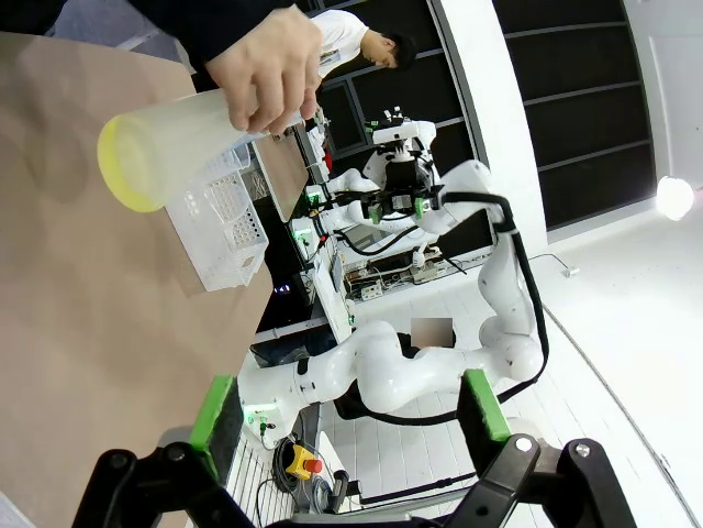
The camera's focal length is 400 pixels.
> For this image, determine the depth of the surface at (104, 183). Roughly is fine. Answer in a sentence.
Measured from the camera, the surface at (104, 183) is 0.43 m away.
> Does the gap between the lens and the surface at (101, 303) exceed 0.74 m? Yes or no?
no
> Of the surface at (196, 387) and the surface at (38, 353), which is a longer way from the camera? Answer in a sentence.
Of the surface at (196, 387) and the surface at (38, 353), the more remote from the camera is the surface at (196, 387).
> Which object, the surface at (642, 125) or the surface at (158, 411), has more distance to the camera? Answer in a sentence.
When the surface at (642, 125) and the surface at (158, 411) are compared by camera distance, the farther is the surface at (642, 125).
> Can you tell how far the surface at (168, 391) is from the camera? Roughly is fine. Answer in a sentence.
From where the picture was taken, the surface at (168, 391) is about 0.45 m away.
> In three-dimensional space, how far apart are the surface at (196, 387) and the surface at (101, 303)? Roughly is fine. Answer in a sentence.
Taking depth into account, the surface at (196, 387) and the surface at (101, 303) are 0.19 m apart.
